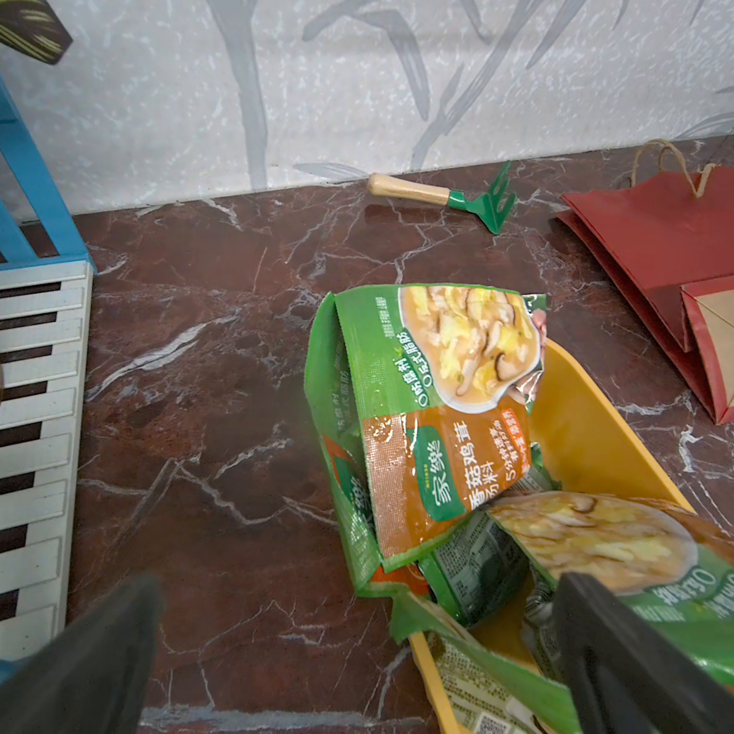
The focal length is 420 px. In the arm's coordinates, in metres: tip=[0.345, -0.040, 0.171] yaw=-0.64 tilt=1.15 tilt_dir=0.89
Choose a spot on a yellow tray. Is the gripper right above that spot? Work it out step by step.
Yellow tray: at (593, 428)
Going straight down, the gripper lands at: (334, 667)
Offset right in the picture ≈ 0.157 m
Offset up in the picture ≈ 0.111 m
Picture right, in the arm's axes = (cos(yaw), sin(yaw)) = (cos(-0.64), sin(-0.64)) = (0.802, -0.597)
Picture up, in the arm's axes = (-sin(yaw), cos(yaw)) = (0.597, 0.802)
Move = offset right × picture right + offset up × picture up = 0.157 × (0.802, -0.597) + 0.111 × (0.597, 0.802) = (0.192, -0.005) m
Goal = tip + move = (0.345, -0.040) + (0.192, -0.005) = (0.537, -0.045) m
Length of the move = √(0.192² + (-0.005)²) = 0.192 m
Lined up (within 0.02 m)? 0.192 ≥ 0.02, so no
